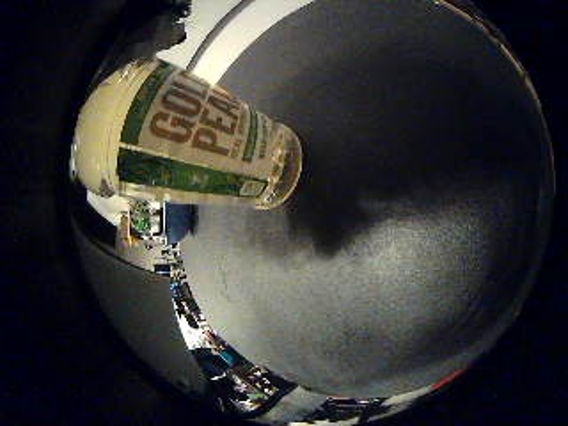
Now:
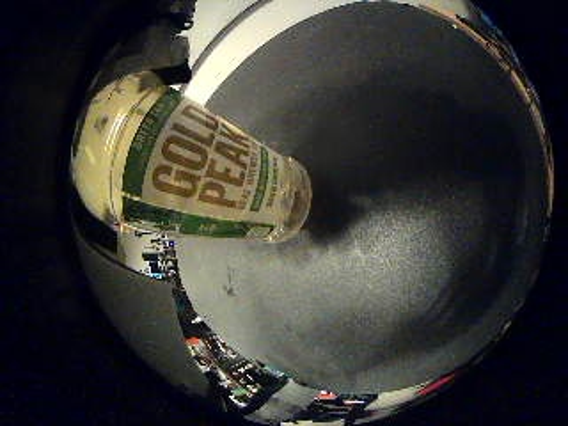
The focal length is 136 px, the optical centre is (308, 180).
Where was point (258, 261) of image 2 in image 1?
[258, 259]
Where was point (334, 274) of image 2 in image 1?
[337, 273]
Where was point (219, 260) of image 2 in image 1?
[223, 258]
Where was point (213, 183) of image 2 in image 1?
moved
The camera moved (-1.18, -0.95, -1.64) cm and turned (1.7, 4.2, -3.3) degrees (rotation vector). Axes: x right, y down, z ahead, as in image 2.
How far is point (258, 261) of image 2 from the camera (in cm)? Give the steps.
Match in image 1: (258, 259)
Lens distortion: too large to triangulate
Depth ≈ 15.1 cm
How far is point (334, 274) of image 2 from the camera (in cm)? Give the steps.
Match in image 1: (337, 273)
Lens distortion: too large to triangulate
Depth ≈ 10.6 cm
